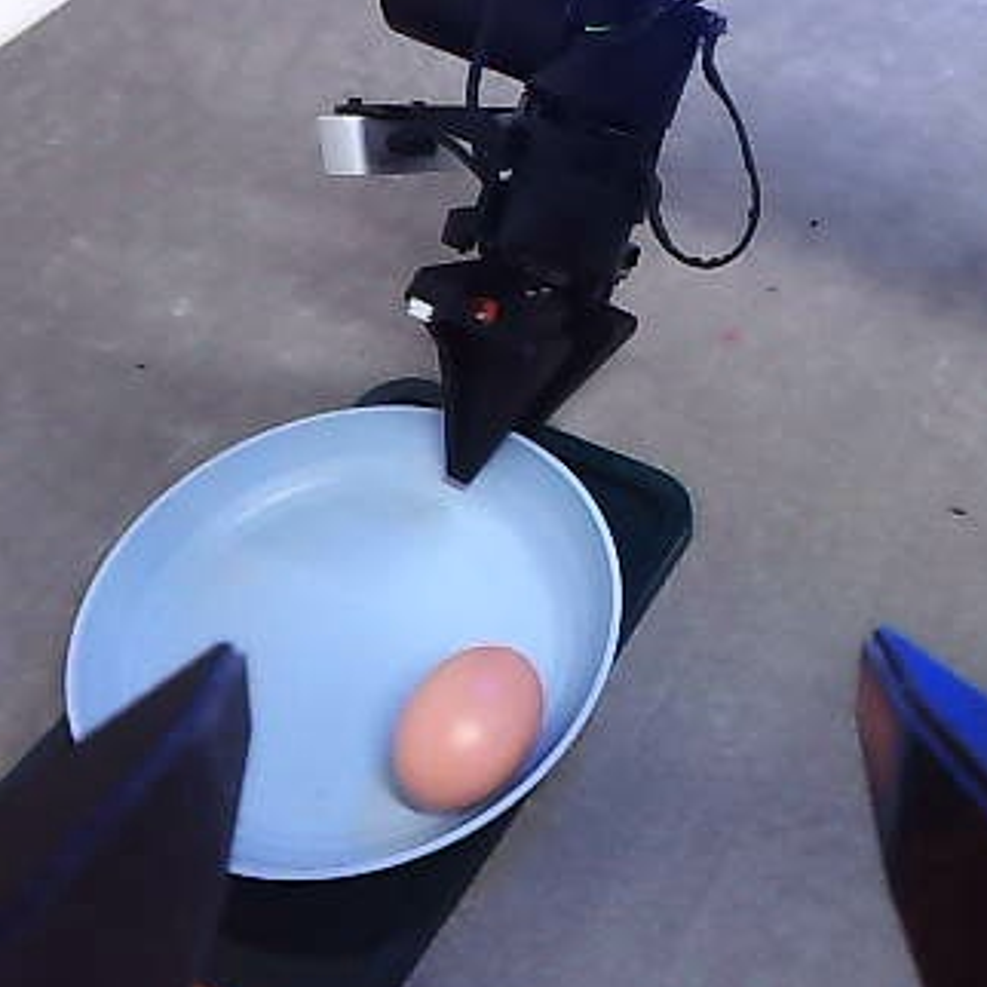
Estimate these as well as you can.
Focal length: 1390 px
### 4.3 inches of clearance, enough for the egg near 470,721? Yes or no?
Yes

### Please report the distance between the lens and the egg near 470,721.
Around 46.5 centimeters

